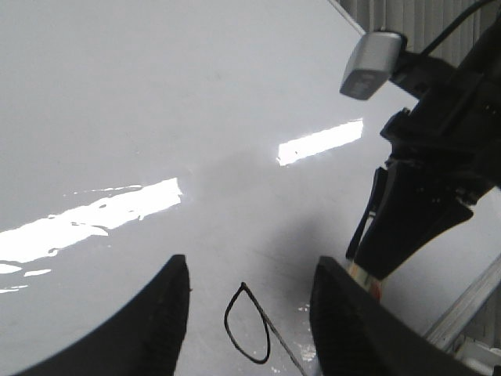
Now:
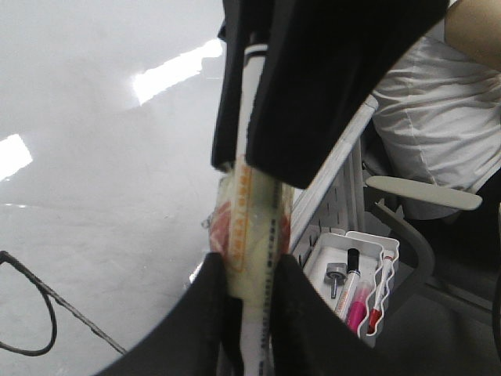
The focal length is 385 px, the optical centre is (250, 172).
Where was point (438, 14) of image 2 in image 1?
moved
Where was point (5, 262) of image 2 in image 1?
[244, 290]
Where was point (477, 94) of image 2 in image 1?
out of view
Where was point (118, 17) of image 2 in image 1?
[322, 121]
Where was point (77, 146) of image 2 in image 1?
[289, 216]
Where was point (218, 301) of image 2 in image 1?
on the gripper
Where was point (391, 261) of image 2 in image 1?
out of view
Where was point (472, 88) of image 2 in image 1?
out of view
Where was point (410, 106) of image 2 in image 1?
out of view
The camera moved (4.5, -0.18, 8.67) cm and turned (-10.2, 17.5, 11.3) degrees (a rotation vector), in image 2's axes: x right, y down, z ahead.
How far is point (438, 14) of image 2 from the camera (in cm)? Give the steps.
In image 1: it moved, so can't triangulate
Estimated depth ≈ 10.3 cm
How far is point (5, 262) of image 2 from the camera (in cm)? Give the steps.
In image 1: (244, 290)
Lens distortion: small
Without the rotation = (244, 290) rotated by (10.2, -17.5, -11.3) degrees = (142, 232)
Shift in x = 142 − 5 = 137 px
Pixels from centre = 142 − 250 = -108 px
Depth = (focal length × move right − pixels from centre × move ahead) / shift = (385 × 4.5 − (-108) × 8.67) / 137 = (1732.5 − (-936.36)) / 137 = 2668.86 / 137 = 19.5 cm
